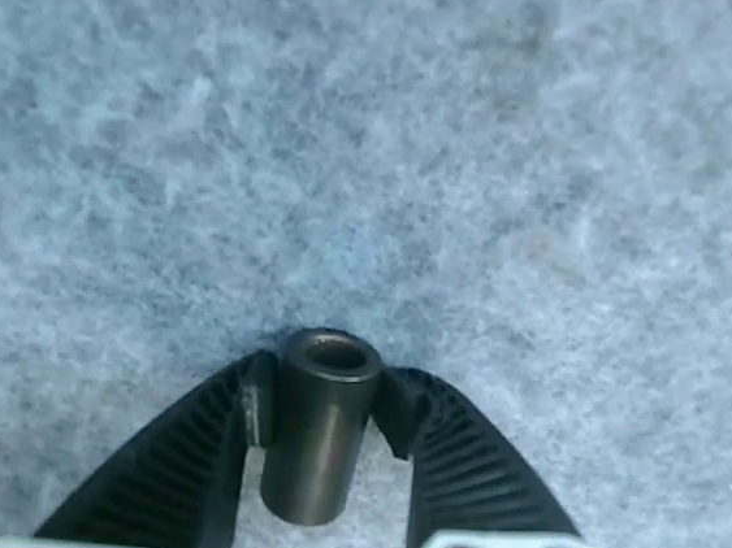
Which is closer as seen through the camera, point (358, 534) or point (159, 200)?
point (159, 200)

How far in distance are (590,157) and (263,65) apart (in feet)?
0.17

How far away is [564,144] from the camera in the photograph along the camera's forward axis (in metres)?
0.09

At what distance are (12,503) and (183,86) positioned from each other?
0.10 metres

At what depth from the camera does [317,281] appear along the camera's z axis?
0.332ft

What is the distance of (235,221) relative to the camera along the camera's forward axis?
96 mm

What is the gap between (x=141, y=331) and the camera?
0.11 m

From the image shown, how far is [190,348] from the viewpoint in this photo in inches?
4.23

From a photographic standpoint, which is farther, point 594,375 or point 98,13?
point 594,375

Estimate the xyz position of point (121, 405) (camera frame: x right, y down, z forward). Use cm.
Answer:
(-4.7, 2.6, 11.3)

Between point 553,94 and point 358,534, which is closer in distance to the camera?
point 553,94

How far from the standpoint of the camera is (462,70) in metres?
0.09

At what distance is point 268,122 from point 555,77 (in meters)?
0.04

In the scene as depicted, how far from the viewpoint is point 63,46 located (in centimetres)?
8.5

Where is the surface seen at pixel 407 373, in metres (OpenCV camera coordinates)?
(0.008, 0.018, 0.108)

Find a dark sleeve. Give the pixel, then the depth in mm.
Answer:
(316, 427), 105 mm

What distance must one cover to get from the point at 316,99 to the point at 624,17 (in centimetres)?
4.5

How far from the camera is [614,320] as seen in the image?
0.343ft
